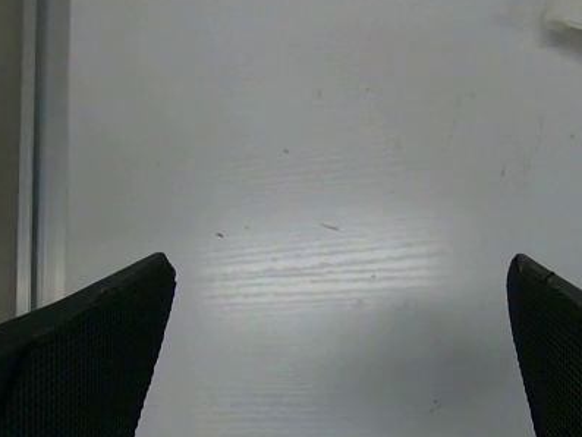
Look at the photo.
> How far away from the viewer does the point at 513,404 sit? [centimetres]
33.3 centimetres
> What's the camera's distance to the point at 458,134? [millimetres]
360 millimetres
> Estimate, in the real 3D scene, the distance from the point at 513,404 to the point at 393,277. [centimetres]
10.3 centimetres
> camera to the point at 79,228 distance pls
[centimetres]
39.8 centimetres
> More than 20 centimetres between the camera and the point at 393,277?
Yes
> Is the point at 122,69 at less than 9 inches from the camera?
No
